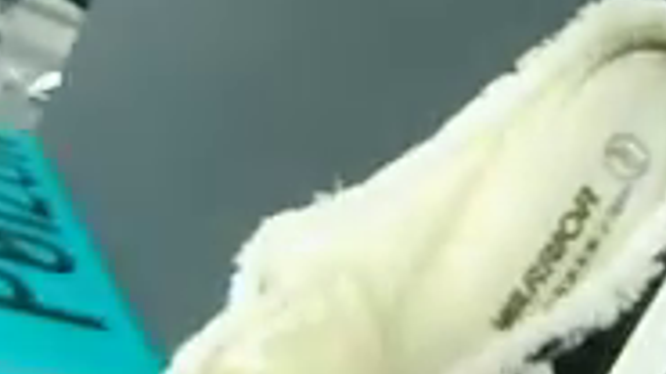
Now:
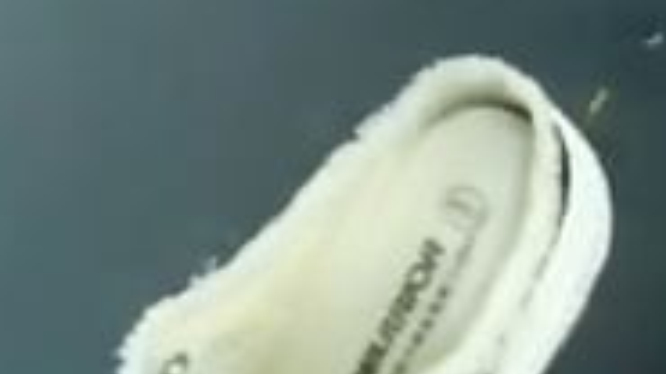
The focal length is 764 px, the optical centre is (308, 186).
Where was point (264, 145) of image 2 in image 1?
[447, 79]
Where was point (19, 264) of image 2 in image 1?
[206, 180]
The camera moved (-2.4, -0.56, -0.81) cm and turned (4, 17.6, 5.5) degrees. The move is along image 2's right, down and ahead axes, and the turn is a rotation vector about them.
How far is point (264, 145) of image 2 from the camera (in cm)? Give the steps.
In image 1: (447, 79)
Lens distortion: small
With the camera's turn undone = (447, 79) rotated by (-4, -17.6, -5.5) degrees = (202, 132)
Parallax in x = 202 − 264 = -62 px
Pixels from centre = 202 − 308 = -106 px
Depth = (focal length × move right − pixels from centre × move ahead) / parallax = (764 × (-2.4) − (-106) × (-0.81)) / (-62) = (-1833.6 − 85.86) / (-62) = -1919.46 / (-62) = 31.0 cm
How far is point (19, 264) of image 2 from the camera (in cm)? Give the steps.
In image 1: (206, 180)
Lens distortion: too large to triangulate
Depth by eye ≈ 39.8 cm
